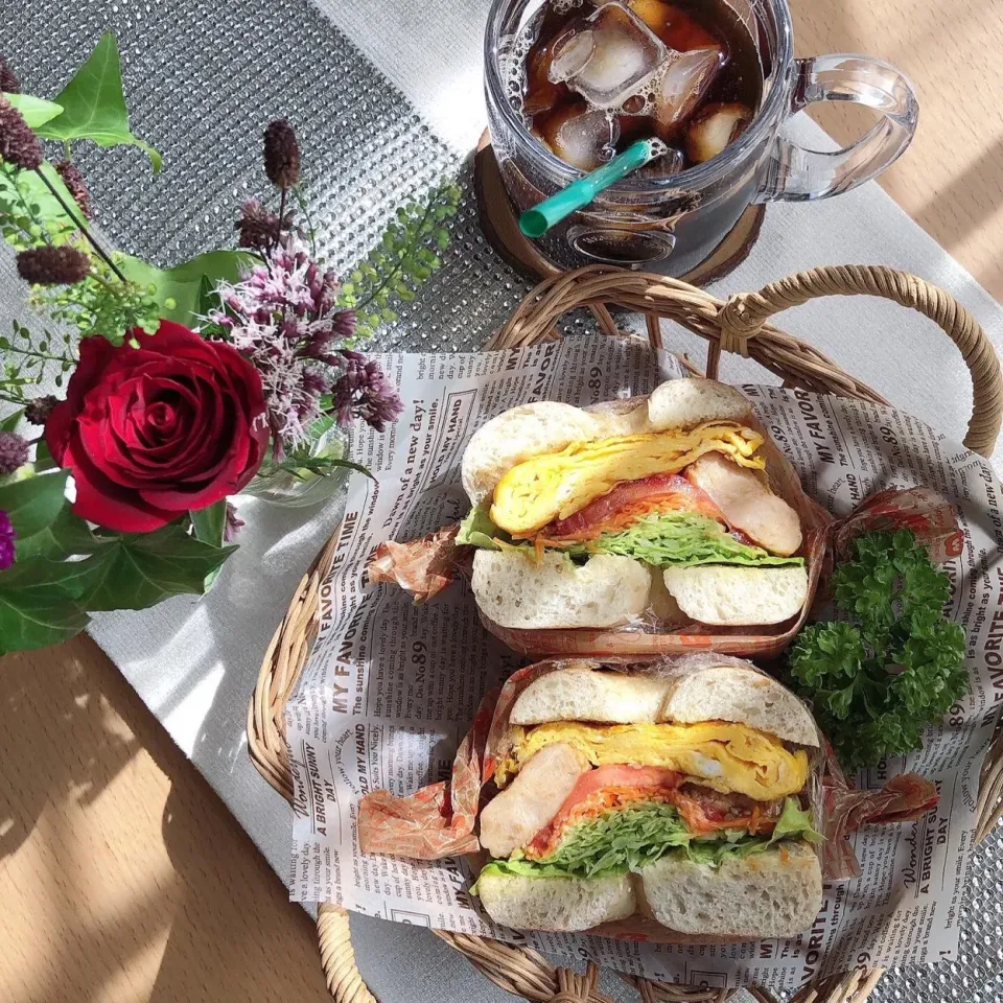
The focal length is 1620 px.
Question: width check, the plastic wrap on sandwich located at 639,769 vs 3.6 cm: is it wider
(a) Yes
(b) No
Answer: (a) Yes

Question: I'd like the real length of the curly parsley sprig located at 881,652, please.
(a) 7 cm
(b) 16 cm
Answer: (a) 7 cm

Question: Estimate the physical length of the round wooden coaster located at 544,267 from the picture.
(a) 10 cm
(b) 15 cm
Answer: (a) 10 cm

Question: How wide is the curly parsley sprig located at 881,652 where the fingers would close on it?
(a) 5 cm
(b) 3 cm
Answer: (a) 5 cm

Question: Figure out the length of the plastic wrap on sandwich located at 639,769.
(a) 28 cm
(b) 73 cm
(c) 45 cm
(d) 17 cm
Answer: (d) 17 cm

